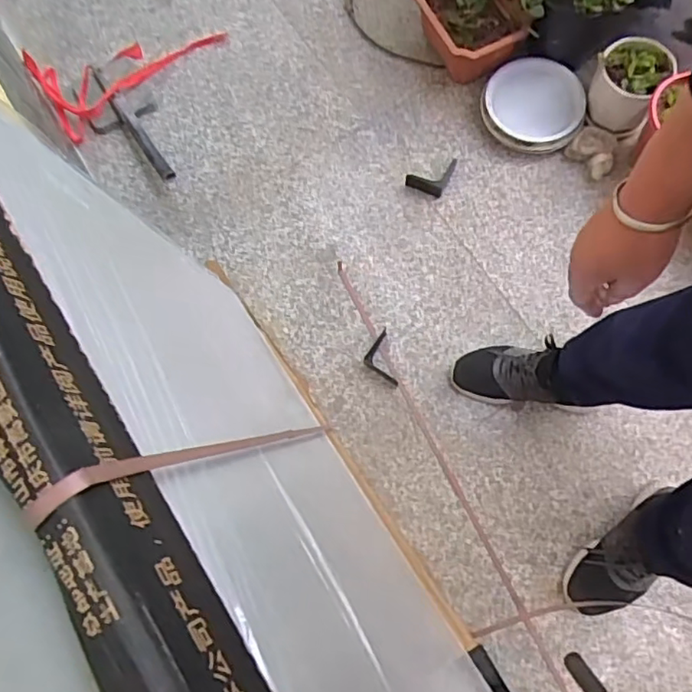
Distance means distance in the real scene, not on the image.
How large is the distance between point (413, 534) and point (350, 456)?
0.547 ft

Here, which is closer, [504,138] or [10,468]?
[10,468]

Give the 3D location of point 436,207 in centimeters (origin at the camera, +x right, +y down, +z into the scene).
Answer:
(18.0, -27.4, 119.6)

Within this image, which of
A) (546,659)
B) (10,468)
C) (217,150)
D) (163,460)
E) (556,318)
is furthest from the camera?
(217,150)

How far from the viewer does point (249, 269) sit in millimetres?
1166

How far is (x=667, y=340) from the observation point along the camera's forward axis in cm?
61.8

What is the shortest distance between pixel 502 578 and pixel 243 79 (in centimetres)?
110.5

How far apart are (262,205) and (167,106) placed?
31.6 centimetres

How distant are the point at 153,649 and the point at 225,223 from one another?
1037mm

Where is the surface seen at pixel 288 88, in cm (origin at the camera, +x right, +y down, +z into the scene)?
(-12.4, -55.2, 129.2)

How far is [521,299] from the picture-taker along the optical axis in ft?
3.717

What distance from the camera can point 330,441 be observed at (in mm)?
1050

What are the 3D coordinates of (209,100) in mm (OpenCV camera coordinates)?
(-293, -525, 1292)

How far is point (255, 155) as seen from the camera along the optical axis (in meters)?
1.251

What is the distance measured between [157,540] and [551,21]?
46.75 inches

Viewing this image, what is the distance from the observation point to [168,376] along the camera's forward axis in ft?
2.800

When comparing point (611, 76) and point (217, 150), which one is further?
point (217, 150)

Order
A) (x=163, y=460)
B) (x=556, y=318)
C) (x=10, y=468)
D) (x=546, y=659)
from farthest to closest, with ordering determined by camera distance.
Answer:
1. (x=556, y=318)
2. (x=546, y=659)
3. (x=163, y=460)
4. (x=10, y=468)

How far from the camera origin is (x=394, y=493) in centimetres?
103.2

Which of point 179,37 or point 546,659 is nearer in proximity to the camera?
point 546,659

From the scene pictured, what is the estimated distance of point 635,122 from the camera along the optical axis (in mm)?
1169

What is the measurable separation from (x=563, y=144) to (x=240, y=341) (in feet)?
2.443

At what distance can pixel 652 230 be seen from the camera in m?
0.462
